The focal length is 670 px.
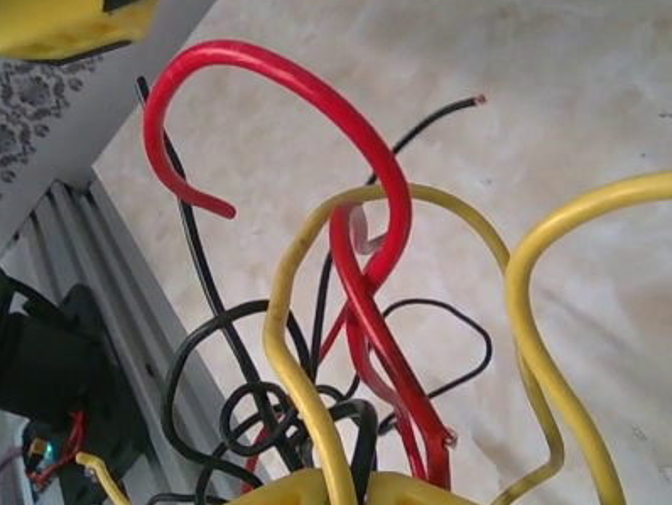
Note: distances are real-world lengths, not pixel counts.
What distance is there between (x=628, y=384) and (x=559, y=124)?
0.417 feet

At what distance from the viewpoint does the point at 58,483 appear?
1.428ft

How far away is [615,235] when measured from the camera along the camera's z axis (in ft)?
0.85

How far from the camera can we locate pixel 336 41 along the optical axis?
46.2 centimetres

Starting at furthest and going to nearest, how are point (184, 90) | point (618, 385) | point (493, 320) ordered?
point (184, 90), point (493, 320), point (618, 385)

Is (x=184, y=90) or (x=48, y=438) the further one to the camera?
(x=184, y=90)

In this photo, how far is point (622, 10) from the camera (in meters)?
0.31

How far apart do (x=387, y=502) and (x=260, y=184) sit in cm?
37.4

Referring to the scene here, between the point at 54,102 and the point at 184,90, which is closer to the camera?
the point at 184,90

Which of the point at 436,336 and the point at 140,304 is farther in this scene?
the point at 140,304

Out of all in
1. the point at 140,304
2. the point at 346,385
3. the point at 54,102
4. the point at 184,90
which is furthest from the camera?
the point at 54,102

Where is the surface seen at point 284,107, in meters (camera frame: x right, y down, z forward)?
(-0.036, -0.102, 0.468)

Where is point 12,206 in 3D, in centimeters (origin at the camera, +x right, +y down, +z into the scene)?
(-33.9, -4.8, 70.0)

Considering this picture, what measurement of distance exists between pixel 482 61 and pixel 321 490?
1.026ft

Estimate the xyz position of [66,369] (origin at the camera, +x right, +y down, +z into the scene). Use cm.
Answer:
(-17.6, 7.6, 43.5)

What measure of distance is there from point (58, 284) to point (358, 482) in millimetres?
559

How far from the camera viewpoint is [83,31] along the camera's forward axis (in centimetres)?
17.6

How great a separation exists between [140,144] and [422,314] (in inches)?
15.36

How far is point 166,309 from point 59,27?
31.2 cm

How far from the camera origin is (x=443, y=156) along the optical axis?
0.34 metres

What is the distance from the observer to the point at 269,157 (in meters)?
0.45

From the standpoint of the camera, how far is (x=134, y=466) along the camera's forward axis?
15.67 inches

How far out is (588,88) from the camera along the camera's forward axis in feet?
0.98
